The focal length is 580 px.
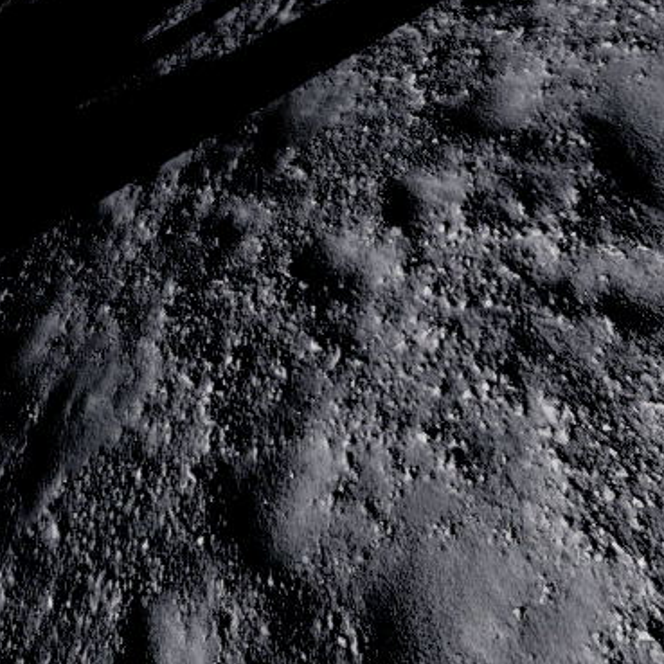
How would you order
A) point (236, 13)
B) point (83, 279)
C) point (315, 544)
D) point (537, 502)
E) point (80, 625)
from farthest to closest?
point (236, 13) > point (83, 279) > point (80, 625) > point (315, 544) > point (537, 502)

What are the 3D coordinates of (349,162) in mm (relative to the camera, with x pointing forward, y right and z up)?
(5980, 203, 1820)

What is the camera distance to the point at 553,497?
3419 mm

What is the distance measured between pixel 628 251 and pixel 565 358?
94 cm

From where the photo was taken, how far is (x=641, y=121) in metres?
4.45

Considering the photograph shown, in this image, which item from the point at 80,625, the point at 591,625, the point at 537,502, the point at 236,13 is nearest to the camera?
the point at 591,625

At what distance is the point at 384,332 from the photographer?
4.65m

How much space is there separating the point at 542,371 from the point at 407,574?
154 centimetres

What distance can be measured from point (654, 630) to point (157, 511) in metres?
3.52

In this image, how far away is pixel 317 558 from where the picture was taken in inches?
156

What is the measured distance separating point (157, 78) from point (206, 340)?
639 cm

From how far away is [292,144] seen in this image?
21.9ft

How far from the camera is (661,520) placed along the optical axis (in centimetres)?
309

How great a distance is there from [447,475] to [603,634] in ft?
3.87

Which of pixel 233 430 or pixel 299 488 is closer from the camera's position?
pixel 299 488

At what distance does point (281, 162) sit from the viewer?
21.5ft

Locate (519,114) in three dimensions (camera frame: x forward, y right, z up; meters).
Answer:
(5.18, 1.78, 2.07)

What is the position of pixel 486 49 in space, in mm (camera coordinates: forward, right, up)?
(5950, 1703, 3107)

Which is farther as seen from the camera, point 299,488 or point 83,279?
point 83,279

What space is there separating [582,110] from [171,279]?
445 cm

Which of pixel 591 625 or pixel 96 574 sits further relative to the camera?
pixel 96 574

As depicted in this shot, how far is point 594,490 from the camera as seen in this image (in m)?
3.33

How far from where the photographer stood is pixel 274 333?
5.21 metres
